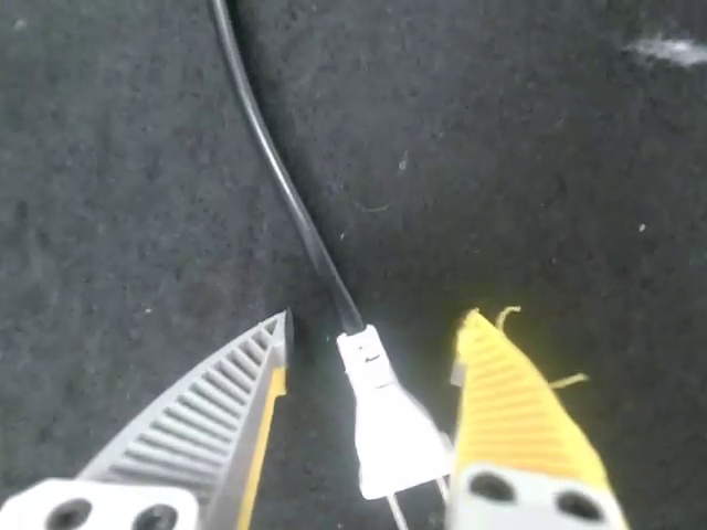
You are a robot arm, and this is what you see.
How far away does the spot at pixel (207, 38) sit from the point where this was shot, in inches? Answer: Around 5.2 inches.
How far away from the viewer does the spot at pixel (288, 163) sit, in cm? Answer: 13.3 centimeters or so.
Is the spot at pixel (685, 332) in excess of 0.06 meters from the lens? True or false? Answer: true
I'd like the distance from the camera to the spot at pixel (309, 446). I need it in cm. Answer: Its depth is about 14.6 centimeters.
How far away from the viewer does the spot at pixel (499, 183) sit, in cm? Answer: Roughly 13.0 centimeters from the viewpoint.
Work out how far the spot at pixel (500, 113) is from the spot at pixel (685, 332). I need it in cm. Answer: ~7.6 centimeters
